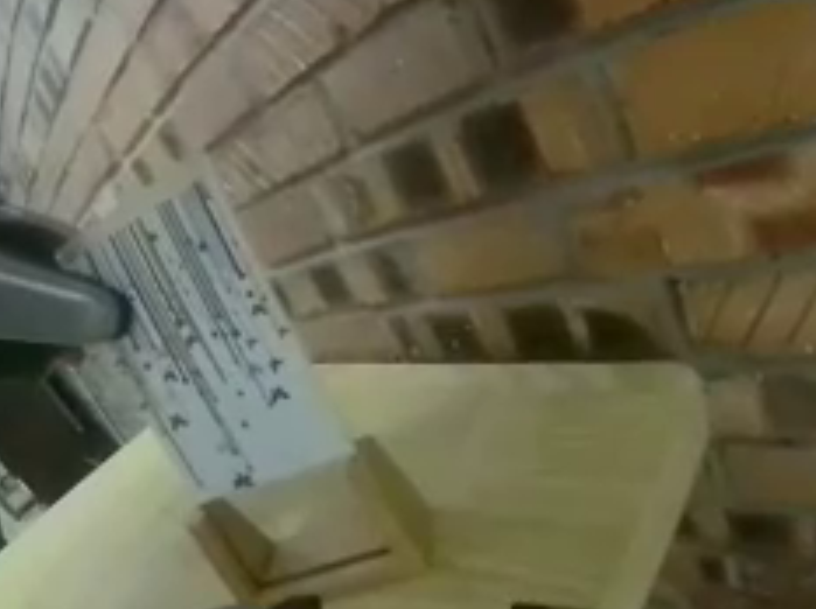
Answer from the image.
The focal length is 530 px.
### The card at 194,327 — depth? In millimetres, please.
214 millimetres

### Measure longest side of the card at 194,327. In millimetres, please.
133 millimetres

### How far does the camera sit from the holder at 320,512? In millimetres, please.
252 millimetres

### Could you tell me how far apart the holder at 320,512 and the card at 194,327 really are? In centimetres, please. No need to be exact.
11 centimetres

